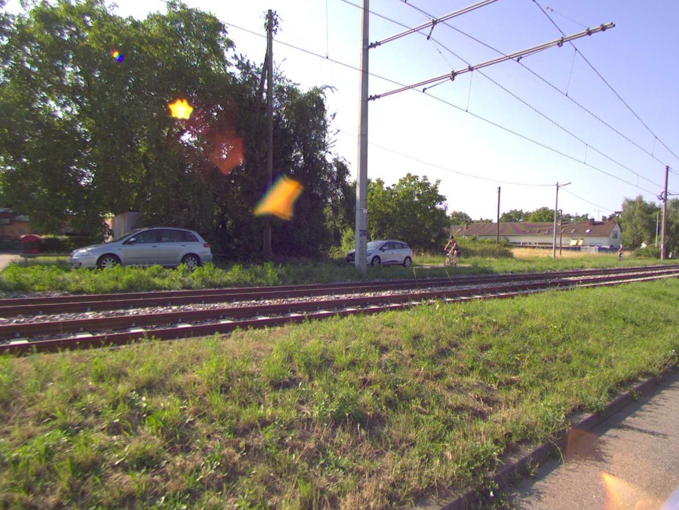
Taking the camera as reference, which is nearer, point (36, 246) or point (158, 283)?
point (158, 283)

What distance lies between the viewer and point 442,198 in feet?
154

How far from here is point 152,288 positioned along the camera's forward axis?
407 inches

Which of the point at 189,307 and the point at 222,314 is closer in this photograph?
the point at 222,314

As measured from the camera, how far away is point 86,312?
7.11 meters

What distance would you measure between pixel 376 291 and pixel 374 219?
1324 inches

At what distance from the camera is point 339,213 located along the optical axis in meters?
26.0

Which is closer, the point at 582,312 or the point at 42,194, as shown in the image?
the point at 582,312

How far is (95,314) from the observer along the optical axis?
6665 mm

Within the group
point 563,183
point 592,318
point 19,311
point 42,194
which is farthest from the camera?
point 563,183

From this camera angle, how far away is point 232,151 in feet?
68.2

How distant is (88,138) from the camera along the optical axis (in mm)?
21004

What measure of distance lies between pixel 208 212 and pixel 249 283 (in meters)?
8.73

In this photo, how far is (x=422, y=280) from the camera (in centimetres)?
1536

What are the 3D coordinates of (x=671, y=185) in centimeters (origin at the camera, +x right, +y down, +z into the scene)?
(3708, -741, 5095)

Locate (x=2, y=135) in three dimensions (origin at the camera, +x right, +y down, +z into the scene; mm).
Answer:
(-14507, -4926, 19434)

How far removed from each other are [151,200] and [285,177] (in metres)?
6.16

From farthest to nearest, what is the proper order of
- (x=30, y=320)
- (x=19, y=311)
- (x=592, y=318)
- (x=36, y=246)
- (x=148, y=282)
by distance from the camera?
(x=36, y=246)
(x=148, y=282)
(x=592, y=318)
(x=19, y=311)
(x=30, y=320)

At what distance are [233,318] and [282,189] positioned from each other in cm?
1492

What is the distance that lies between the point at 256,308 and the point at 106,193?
16.6 meters

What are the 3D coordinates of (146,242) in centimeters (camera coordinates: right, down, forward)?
(-720, -45, 1693)

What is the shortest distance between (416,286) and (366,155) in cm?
496

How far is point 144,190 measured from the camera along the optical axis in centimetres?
2100
